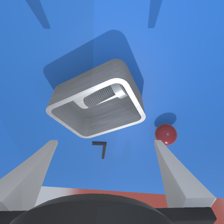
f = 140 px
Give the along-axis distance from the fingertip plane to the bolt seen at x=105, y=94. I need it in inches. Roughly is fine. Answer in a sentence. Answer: The axial distance from the jaws to the bolt seen at x=105, y=94 is 2 inches.
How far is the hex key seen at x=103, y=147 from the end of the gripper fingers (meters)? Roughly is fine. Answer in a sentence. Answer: The hex key seen at x=103, y=147 lies roughly 0.19 meters from the fingertips.
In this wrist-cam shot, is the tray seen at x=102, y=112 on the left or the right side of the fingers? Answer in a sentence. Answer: Aligning the TCP with the tray seen at x=102, y=112 requires a shift to the left.
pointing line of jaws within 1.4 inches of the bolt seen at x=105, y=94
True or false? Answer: True
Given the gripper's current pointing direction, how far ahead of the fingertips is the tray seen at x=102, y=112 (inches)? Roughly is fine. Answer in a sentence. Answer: For the fingertips to be even with the tray seen at x=102, y=112, the arm must advance 4 inches.
